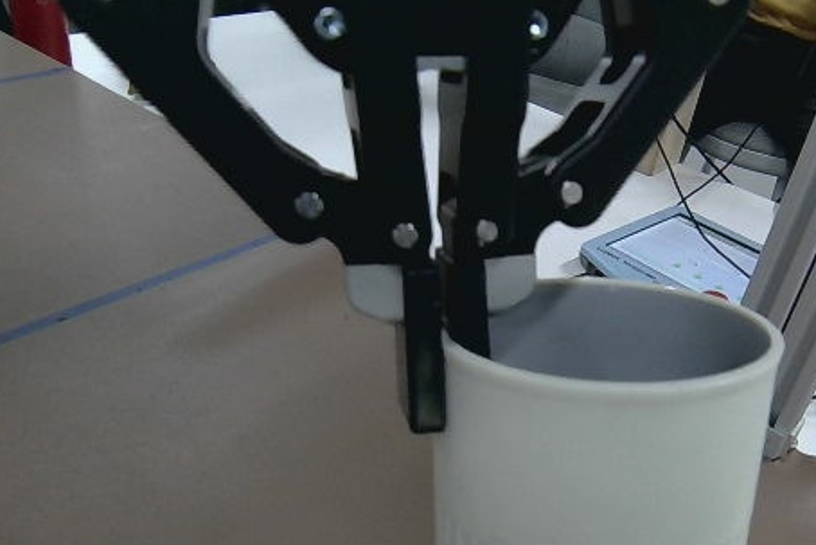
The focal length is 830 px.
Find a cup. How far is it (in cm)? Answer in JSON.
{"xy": [599, 448], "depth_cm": 15.8}
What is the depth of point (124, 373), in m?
0.520
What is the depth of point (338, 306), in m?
0.618
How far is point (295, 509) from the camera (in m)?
0.455
